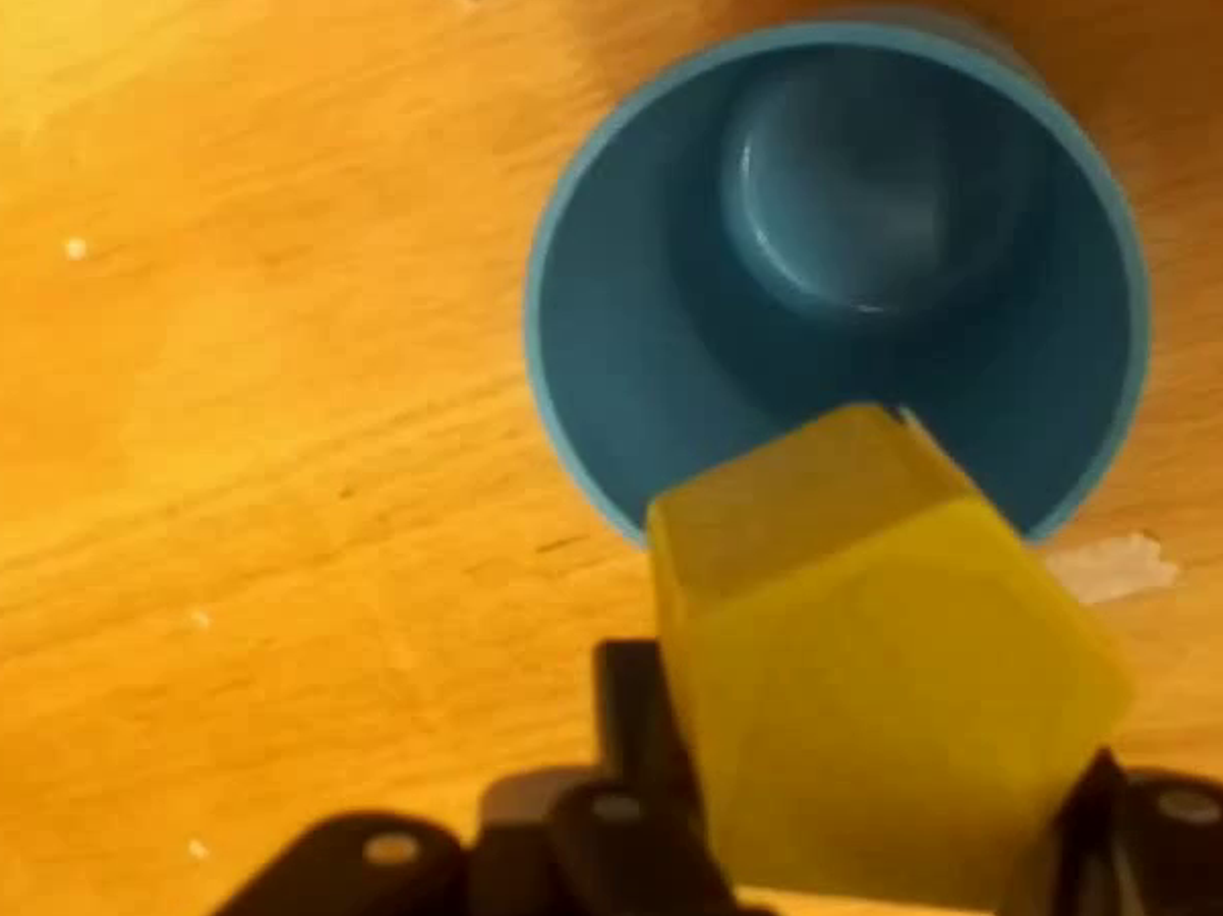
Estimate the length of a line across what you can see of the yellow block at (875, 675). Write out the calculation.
Physical span ≈ 3.7 cm
Endpoints: (694, 761), (1061, 589)
Span in the image = √((1061 - 694)² + (761 - 589)²) = 405 px
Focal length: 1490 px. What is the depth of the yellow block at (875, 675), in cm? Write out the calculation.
Depth = focal length · physical span / span in the image = 1490 · 3.7 / 405 = 13.6 cm
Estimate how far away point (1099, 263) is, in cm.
19.0
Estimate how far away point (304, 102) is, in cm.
27.5
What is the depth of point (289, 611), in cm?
33.9
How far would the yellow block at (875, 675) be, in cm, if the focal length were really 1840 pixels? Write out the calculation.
Depth = focal length · physical span / span in the image = 1840 · 3.7 / 405 = 16.8 cm
